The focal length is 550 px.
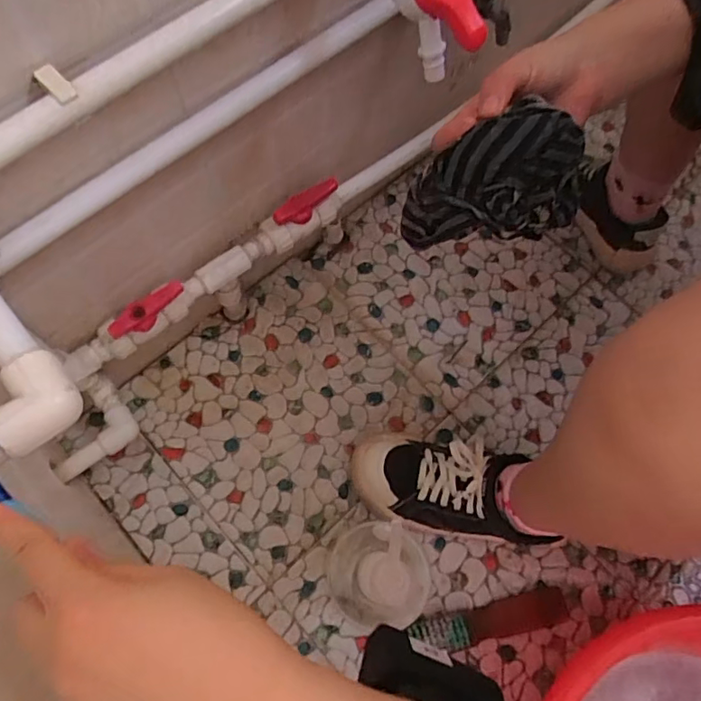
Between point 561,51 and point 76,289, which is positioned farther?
point 76,289

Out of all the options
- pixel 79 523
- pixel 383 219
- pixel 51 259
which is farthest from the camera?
pixel 383 219

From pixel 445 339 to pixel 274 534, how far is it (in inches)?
13.08

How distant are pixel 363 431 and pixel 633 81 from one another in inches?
18.19

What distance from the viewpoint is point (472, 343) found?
73.9 cm

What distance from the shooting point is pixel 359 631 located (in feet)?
2.023

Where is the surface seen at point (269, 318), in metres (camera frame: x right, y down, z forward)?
(-0.108, -0.043, 0.729)

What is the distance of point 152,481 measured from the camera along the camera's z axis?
65.1 centimetres

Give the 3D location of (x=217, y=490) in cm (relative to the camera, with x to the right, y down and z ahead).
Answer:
(-15.8, 16.7, 65.0)

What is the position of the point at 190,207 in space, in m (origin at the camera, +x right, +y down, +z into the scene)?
(-0.156, -0.140, 0.533)

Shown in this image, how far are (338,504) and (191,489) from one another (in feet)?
0.573

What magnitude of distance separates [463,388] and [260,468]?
0.278m

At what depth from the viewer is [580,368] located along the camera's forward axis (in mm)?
736

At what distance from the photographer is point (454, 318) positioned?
75.2cm

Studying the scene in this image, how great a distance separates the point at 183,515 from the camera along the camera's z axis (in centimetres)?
63.8

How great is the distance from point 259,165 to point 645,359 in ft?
1.429

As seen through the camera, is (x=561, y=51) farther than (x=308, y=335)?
No

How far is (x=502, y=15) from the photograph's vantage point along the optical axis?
0.489 m

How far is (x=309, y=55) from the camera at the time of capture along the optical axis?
1.519ft

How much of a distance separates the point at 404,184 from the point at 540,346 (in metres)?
0.309

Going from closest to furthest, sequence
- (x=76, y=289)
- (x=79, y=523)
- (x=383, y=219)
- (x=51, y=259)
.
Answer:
(x=51, y=259), (x=76, y=289), (x=79, y=523), (x=383, y=219)

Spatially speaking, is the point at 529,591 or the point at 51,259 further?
the point at 529,591

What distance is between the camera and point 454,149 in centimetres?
33.4
